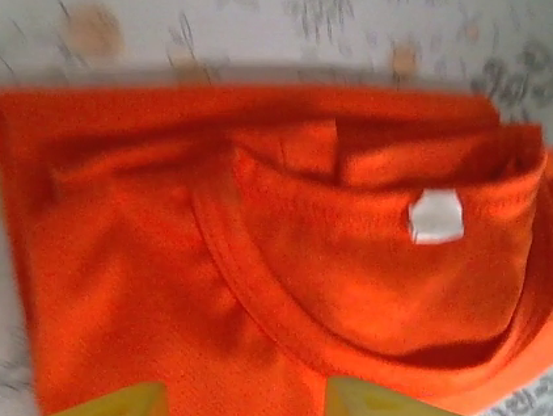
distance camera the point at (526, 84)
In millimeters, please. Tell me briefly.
Along the camera's viewing axis, the point at (526, 84) is 285 mm out.
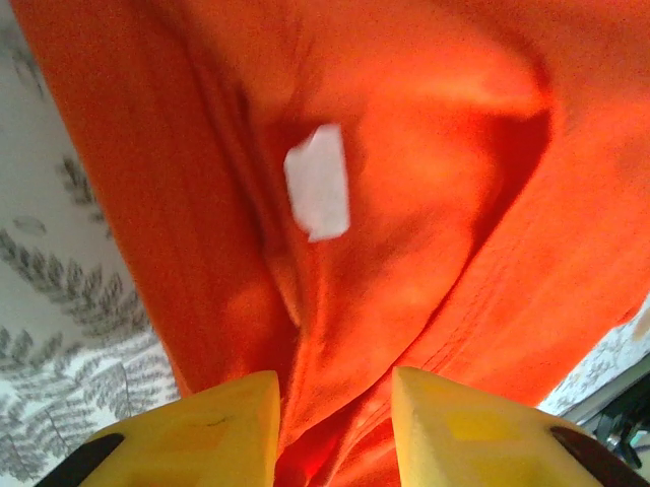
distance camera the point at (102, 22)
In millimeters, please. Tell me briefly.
Along the camera's viewing axis, the point at (102, 22) is 70 mm out.
